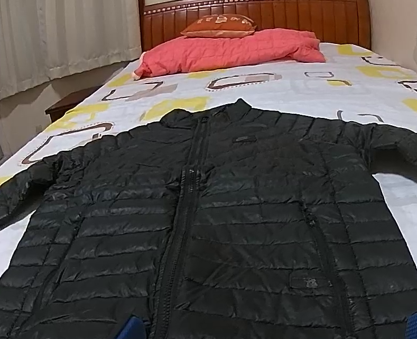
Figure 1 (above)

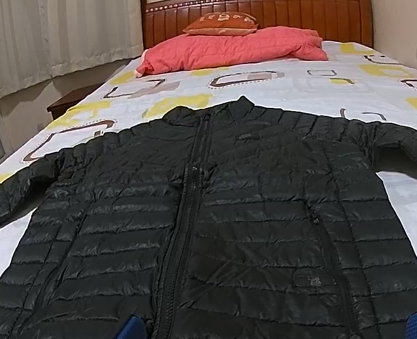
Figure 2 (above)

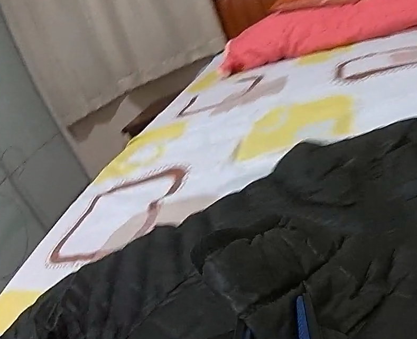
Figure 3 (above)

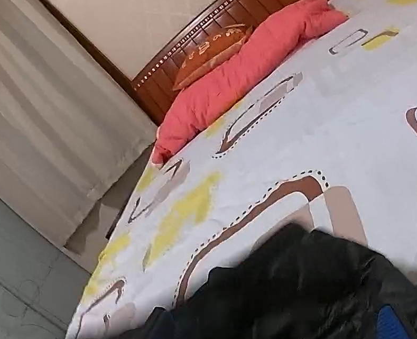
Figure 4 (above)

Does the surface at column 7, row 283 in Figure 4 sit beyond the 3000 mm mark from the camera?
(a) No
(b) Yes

(a)

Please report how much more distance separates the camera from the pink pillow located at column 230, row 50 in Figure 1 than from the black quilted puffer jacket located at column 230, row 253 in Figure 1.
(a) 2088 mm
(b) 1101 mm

(b)

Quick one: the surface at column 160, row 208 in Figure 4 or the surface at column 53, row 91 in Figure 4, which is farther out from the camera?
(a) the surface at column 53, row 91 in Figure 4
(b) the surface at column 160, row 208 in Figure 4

(a)

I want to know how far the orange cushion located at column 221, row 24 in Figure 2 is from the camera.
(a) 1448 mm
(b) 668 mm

(a)

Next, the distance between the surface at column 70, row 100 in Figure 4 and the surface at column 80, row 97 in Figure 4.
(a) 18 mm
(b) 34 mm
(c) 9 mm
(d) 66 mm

(d)

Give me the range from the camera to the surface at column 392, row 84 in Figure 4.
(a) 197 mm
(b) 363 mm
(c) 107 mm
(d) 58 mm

(b)

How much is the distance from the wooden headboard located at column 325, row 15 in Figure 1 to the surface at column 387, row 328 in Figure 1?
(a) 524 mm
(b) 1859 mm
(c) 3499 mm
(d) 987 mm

(b)

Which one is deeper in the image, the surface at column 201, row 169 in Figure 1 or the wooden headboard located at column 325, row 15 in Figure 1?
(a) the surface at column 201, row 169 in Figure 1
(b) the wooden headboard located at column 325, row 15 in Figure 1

(b)

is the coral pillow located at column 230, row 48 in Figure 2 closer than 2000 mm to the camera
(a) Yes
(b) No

(a)

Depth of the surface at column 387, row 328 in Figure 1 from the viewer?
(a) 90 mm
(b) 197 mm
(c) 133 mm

(b)

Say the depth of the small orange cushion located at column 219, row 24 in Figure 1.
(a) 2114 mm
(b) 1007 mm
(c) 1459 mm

(c)

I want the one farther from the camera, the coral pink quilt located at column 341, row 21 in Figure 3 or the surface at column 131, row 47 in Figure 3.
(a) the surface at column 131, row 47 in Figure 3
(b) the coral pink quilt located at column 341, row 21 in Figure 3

(a)

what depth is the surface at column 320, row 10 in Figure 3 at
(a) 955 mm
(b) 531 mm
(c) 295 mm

(a)

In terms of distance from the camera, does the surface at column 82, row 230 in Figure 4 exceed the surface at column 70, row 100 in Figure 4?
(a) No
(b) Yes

(b)

